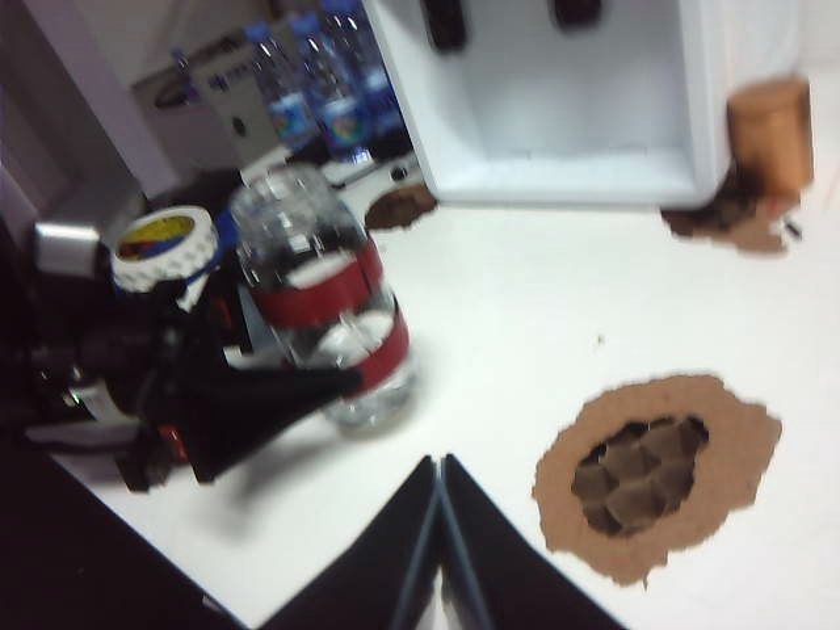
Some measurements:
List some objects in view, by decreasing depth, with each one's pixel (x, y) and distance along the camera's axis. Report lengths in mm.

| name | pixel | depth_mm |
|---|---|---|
| plastic water bottle | [285, 101] | 854 |
| plastic water bottle | [348, 24] | 741 |
| plastic water bottle | [339, 106] | 697 |
| white tape roll | [177, 242] | 596 |
| white box | [630, 106] | 431 |
| brown cylindrical container | [771, 139] | 370 |
| plastic water bottle | [313, 272] | 265 |

